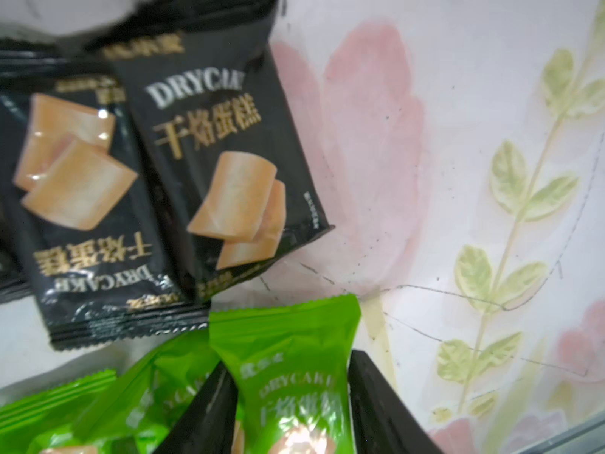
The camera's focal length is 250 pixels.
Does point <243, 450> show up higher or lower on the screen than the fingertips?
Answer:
Point <243, 450> is lower in the photo.
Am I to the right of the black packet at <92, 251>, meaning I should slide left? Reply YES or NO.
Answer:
YES
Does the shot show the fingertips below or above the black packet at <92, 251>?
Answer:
The fingertips appear below the black packet at <92, 251> in the shot.
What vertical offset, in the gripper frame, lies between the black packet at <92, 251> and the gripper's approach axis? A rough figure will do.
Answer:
Moving 48 mm up aligns it.
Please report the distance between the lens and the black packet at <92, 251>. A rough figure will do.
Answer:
Estimated at 74 mm.
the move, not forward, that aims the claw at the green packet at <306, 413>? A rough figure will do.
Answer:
About 5 mm to the right and 1 mm down.
